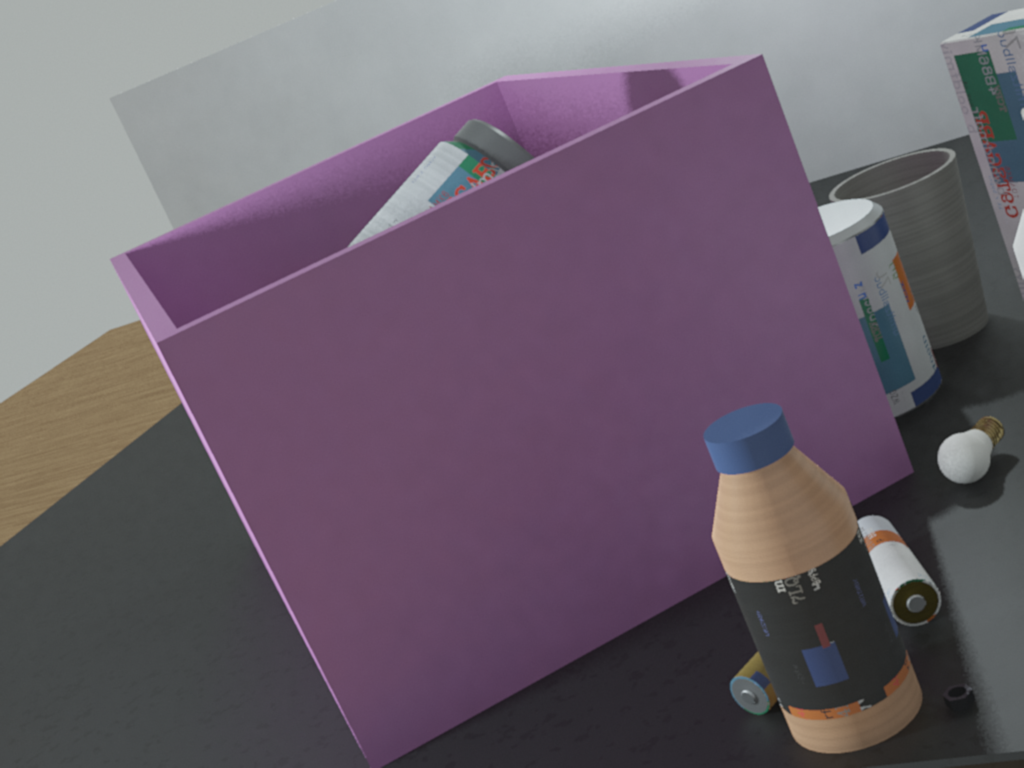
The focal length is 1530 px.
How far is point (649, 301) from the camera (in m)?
0.699
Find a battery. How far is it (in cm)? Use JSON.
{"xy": [900, 573], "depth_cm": 62.6}
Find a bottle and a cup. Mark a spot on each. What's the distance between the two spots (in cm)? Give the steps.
Bottle: at (807, 587), depth ≈ 54.3 cm
Cup: at (928, 238), depth ≈ 86.2 cm
Gap across the image ≈ 20.2 cm
Depth gap = 86.2 - 54.3 = 31.9 cm
Total distance = √(gap across the image² + depth gap²) = √(20.2² + 31.9²) = 37.8 cm
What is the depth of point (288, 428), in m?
0.658
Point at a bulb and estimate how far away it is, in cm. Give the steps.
Position in the image: (970, 451)
Edge pixels: (963, 433), (985, 470)
Apparent size = √((985 - 963)² + (470 - 433)²) = 43 px
Physical size ≈ 2.0 cm
Distance from the camera = focal length × physical size / apparent size = 1530 × 2.0 / 43 = 71.2 cm
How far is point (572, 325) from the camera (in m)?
0.689
